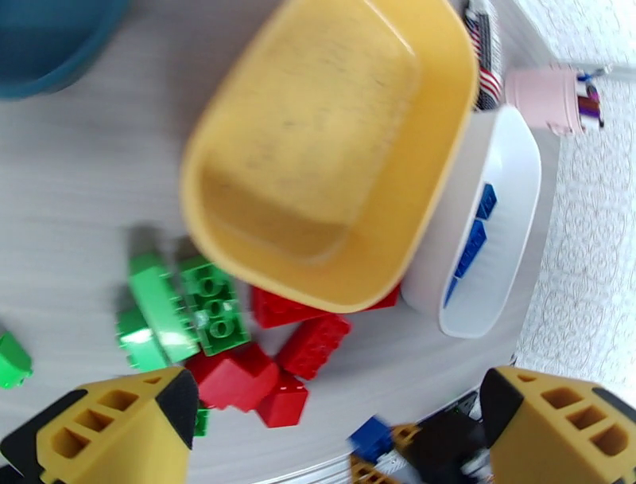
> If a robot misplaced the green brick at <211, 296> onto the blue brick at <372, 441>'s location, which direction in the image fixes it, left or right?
left
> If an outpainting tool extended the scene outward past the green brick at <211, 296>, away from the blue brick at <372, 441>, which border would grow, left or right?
left
